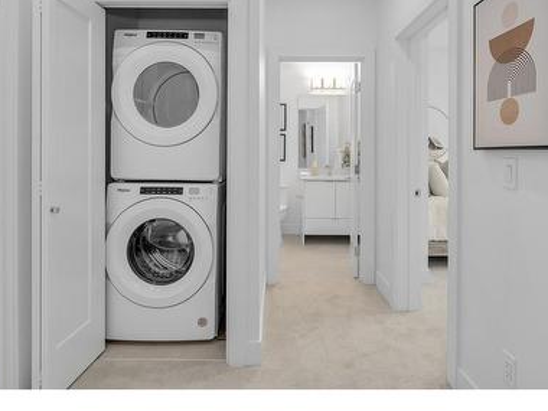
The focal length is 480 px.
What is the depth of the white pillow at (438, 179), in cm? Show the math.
Endpoints: (437, 162), (437, 196)
Physical size ~ 33.9 cm
Size in pixels = 196 - 162 = 34 px
Distance = focal length * physical size / size in pixels = 480 * 33.9 / 34 = 478.6 cm
